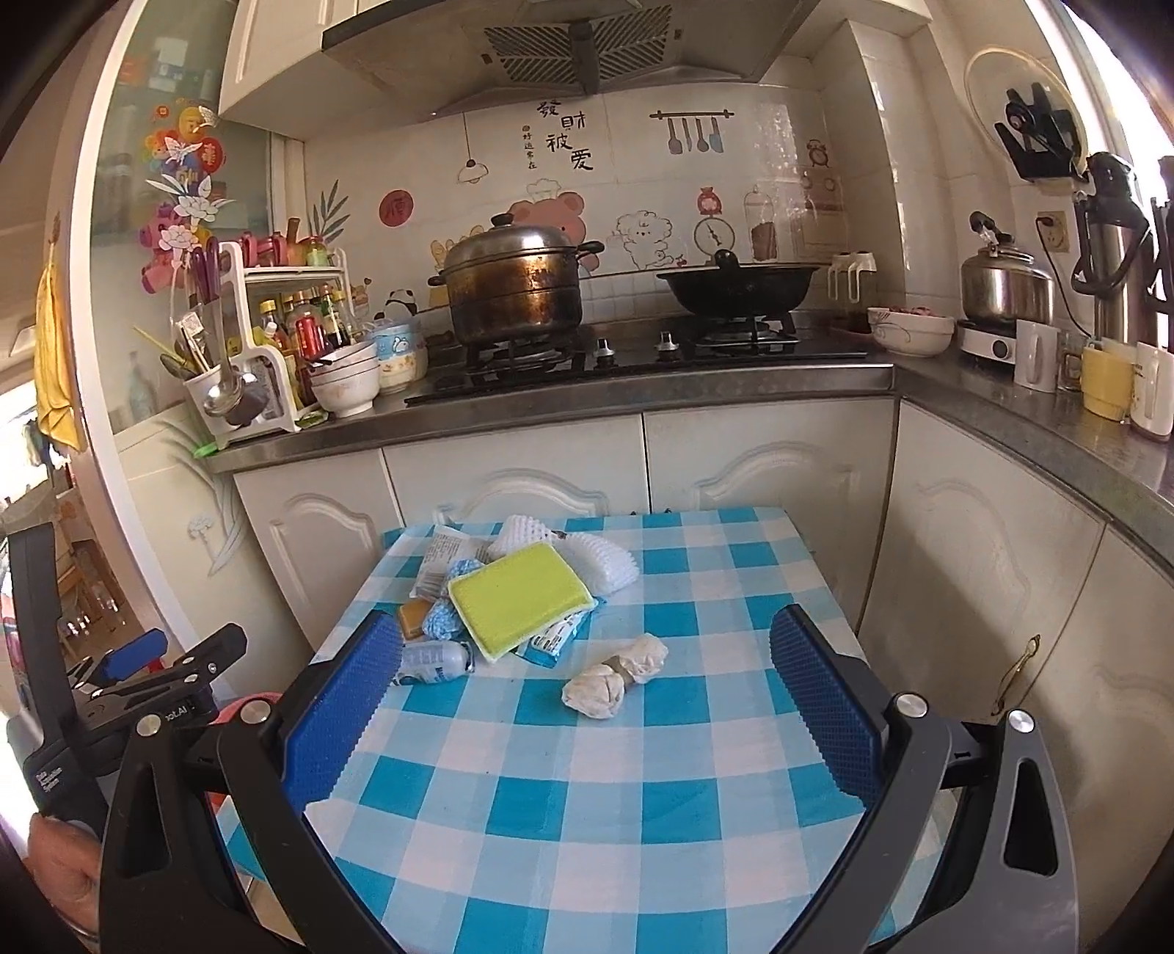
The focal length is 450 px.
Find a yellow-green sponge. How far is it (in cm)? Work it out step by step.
Location: (507, 601)
Endpoints: (499, 560), (539, 630)
Span in pixels = √((539 - 499)² + (630 - 560)²) = 81 px
Actual span ≈ 8.4 cm
Depth = focal length · actual span / span in pixels = 450 · 8.4 / 81 = 46.7 cm
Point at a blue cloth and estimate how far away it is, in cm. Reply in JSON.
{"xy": [491, 820], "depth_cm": 26.1}
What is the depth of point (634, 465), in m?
0.66
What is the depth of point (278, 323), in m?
0.68
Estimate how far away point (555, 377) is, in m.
0.63
